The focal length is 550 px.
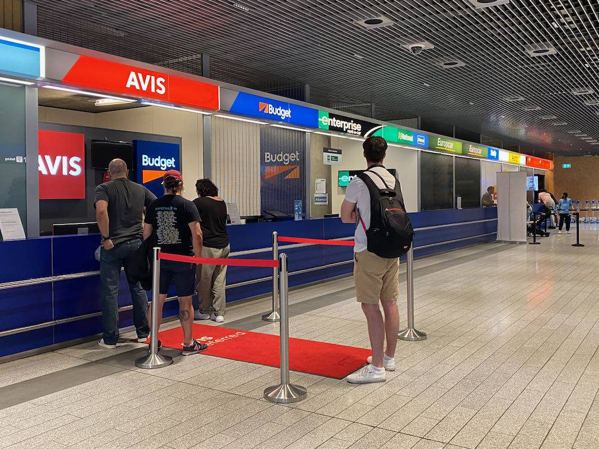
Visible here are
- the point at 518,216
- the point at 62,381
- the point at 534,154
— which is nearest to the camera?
the point at 62,381

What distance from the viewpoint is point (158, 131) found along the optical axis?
27.4 ft

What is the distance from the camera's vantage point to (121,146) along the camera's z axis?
24.6 feet

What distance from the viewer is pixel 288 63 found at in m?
7.65

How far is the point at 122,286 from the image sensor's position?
523 centimetres

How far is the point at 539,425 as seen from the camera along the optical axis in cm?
307

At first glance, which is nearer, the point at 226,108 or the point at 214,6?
the point at 214,6

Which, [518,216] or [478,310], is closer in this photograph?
[478,310]

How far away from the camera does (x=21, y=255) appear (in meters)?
4.39

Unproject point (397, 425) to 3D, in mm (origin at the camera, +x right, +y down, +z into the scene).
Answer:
(544, 1120, 3085)

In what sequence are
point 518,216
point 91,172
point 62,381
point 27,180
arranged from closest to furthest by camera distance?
point 62,381
point 27,180
point 91,172
point 518,216

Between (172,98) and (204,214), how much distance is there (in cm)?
133

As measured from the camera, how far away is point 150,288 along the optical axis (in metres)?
4.47

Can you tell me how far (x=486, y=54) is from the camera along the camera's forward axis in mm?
7475

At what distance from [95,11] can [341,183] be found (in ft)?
25.0

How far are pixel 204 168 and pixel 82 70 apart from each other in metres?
1.97

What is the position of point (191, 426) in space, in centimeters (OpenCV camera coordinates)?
(-60, 113, 309)

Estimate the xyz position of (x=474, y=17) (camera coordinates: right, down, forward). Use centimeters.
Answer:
(191, -226, 589)

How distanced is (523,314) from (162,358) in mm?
3834

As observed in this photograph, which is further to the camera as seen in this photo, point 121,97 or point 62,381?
point 121,97

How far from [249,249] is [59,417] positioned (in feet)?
12.3

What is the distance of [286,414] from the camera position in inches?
128

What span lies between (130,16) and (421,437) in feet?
16.0
